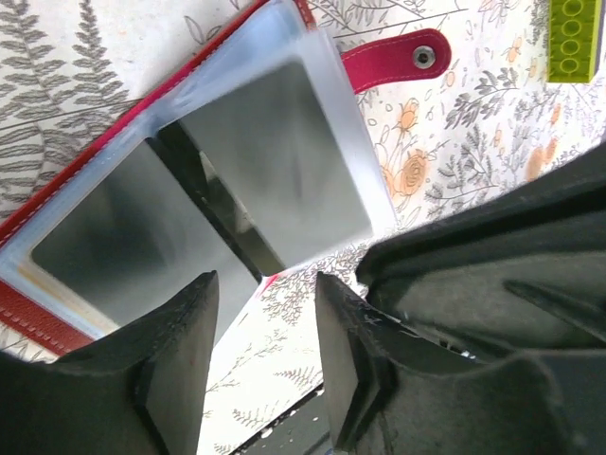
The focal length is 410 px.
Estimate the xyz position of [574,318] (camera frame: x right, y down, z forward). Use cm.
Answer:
(6.8, 2.3, 10.7)

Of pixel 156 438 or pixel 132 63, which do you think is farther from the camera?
pixel 132 63

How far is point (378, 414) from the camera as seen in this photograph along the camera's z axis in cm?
6.4

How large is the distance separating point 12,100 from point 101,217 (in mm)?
41

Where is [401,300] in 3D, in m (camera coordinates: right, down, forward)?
(0.026, 0.019, 0.108)

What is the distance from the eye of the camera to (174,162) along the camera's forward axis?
14.0 cm

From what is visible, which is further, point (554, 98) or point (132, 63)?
point (554, 98)

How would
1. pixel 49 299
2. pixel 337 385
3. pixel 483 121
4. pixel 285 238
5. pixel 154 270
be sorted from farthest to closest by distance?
pixel 483 121 → pixel 285 238 → pixel 154 270 → pixel 49 299 → pixel 337 385

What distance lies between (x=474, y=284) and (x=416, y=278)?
1.4cm

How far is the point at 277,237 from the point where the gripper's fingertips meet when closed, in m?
0.03

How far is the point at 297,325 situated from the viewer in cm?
22.8

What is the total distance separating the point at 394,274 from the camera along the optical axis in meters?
0.11

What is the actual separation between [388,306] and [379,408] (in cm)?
4.8

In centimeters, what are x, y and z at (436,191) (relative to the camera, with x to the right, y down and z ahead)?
(9.3, -2.6, 29.4)

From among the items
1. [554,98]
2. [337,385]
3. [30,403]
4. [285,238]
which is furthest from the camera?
[554,98]

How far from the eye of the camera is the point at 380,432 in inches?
2.51

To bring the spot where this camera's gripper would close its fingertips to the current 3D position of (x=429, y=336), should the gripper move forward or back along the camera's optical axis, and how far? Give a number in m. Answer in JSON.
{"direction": "back", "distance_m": 0.033}

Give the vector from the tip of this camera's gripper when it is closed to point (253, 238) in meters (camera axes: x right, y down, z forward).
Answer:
(-0.009, -0.016, 0.024)

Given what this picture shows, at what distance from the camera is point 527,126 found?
379mm

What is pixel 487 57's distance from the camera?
293 mm

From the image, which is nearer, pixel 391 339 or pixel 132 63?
pixel 391 339

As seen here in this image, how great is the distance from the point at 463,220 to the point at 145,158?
100 mm

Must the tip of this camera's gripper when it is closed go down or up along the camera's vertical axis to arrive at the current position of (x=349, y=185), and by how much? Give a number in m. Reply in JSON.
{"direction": "up", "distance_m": 0.037}

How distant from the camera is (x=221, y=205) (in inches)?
6.20

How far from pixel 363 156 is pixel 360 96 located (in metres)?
0.07

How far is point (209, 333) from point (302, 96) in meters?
0.09

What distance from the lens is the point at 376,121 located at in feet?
0.74
